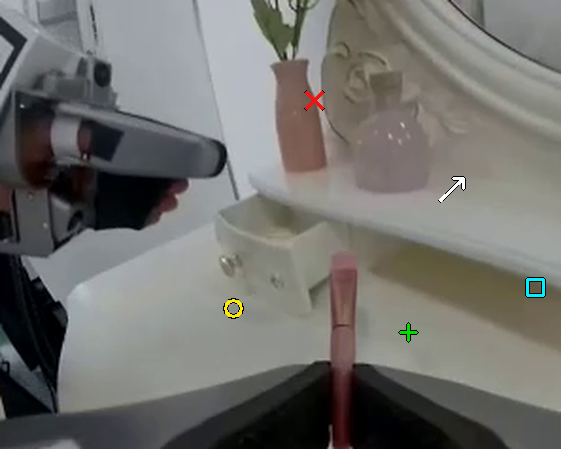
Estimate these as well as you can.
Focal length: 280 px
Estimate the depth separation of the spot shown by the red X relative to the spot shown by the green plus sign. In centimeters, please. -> approx. 11.9 centimeters
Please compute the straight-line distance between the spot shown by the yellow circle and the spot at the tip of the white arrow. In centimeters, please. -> approx. 27.2 centimeters
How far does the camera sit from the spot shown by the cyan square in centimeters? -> approx. 19.9 centimeters
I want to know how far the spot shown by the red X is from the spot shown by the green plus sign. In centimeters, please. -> approx. 27.7 centimeters
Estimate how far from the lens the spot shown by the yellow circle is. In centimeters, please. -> approx. 29.2 centimeters
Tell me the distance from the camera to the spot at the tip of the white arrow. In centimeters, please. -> approx. 24.6 centimeters
